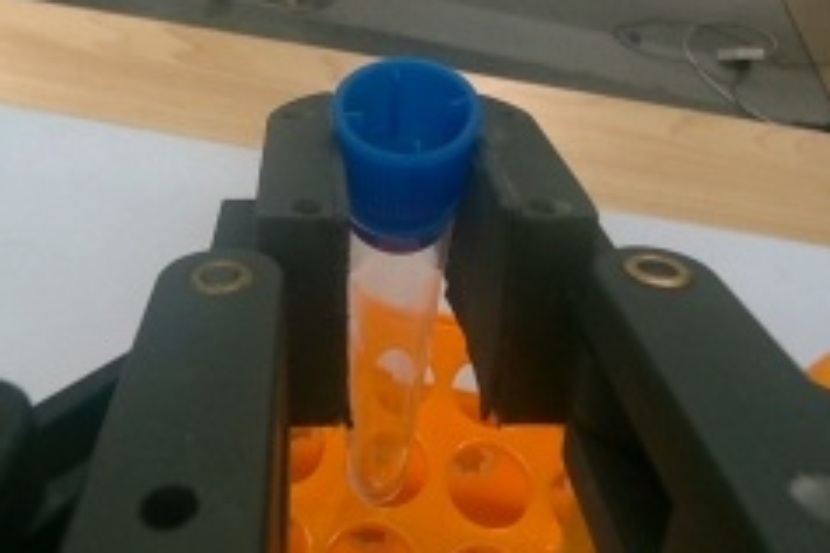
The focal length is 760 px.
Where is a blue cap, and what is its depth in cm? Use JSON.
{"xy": [407, 113], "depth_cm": 9.6}
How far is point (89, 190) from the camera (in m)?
0.272
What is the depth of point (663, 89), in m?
1.524
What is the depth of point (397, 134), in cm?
9.7
